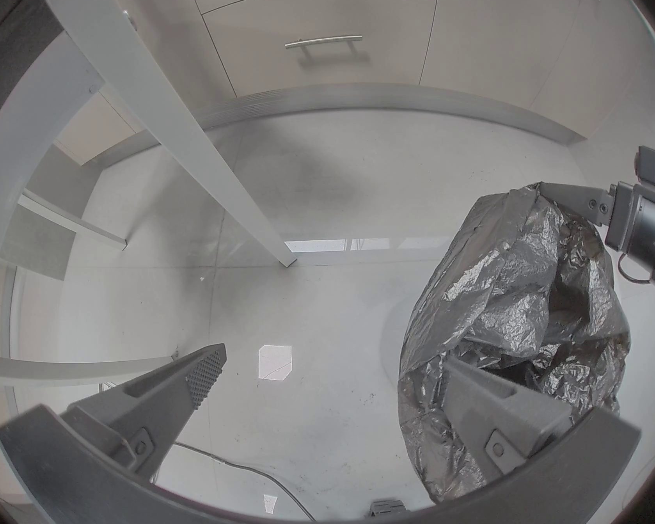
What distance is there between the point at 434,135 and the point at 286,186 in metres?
0.42

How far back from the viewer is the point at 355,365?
321 millimetres

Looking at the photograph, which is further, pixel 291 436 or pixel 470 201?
pixel 470 201

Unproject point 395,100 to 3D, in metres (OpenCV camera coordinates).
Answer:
(0.203, -0.458, 0.466)

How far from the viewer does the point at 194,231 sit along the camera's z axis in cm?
41.0

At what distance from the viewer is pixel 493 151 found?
1.447 ft

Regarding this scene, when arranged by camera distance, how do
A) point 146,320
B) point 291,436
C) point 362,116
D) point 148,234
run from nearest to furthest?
point 291,436 < point 146,320 < point 148,234 < point 362,116

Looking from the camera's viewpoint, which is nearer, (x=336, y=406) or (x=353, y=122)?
(x=336, y=406)

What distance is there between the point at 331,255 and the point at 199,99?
1.724ft

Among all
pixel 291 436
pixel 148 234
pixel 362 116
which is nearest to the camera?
pixel 291 436

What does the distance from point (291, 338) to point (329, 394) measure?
11.6cm

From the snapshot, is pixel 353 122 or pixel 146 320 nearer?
pixel 146 320

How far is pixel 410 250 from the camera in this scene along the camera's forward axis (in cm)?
37.2

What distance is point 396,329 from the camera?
1.092ft

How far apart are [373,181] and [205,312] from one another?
445mm

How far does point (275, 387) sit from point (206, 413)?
0.535 ft

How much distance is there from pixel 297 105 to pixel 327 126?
123 millimetres

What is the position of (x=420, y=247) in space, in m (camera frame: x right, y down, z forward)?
(0.180, -0.027, 0.373)

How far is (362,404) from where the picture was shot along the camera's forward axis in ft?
0.99

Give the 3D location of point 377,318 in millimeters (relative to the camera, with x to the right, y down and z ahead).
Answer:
(86, 97, 341)

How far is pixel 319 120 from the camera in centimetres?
48.9

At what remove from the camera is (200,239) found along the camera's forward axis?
0.40m

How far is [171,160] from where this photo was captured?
0.49 metres
